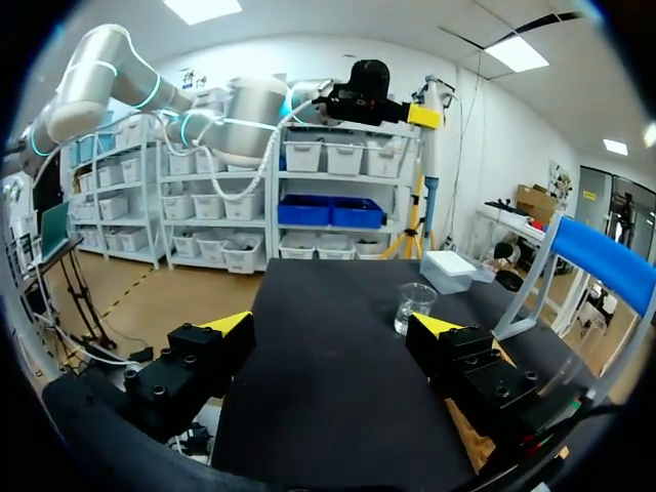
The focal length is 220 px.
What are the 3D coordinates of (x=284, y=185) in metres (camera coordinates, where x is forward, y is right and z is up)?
(2.125, -0.489, 0.551)

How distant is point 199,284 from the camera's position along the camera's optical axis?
1.660 meters

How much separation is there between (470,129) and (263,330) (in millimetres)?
2938

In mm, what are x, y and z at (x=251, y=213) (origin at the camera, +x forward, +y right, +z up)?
(1734, -682, 214)

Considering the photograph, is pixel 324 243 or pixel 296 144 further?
pixel 324 243

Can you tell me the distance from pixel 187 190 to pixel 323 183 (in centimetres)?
158.4

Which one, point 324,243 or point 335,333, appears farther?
point 324,243

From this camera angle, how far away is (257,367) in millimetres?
269

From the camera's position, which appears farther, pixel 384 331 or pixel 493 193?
pixel 493 193

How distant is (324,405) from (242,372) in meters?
0.127

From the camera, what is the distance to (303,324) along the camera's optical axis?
0.376m

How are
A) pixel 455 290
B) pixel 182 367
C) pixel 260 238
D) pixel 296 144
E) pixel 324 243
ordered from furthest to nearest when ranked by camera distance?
pixel 324 243 → pixel 260 238 → pixel 296 144 → pixel 455 290 → pixel 182 367

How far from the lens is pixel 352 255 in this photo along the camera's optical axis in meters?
1.823

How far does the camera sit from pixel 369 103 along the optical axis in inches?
10.40

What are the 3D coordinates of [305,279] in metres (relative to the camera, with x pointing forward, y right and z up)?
(0.530, -0.066, -0.100)

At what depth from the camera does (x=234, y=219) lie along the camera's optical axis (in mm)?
1732

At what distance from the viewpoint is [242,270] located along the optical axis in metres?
1.736

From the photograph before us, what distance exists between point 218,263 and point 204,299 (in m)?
0.420

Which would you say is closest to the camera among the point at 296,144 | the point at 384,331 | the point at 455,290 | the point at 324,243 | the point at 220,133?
the point at 220,133

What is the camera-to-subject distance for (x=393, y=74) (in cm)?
180.4

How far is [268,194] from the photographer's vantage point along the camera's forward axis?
65.40 inches

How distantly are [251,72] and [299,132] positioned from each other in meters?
0.977

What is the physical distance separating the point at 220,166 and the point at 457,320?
193.6 cm
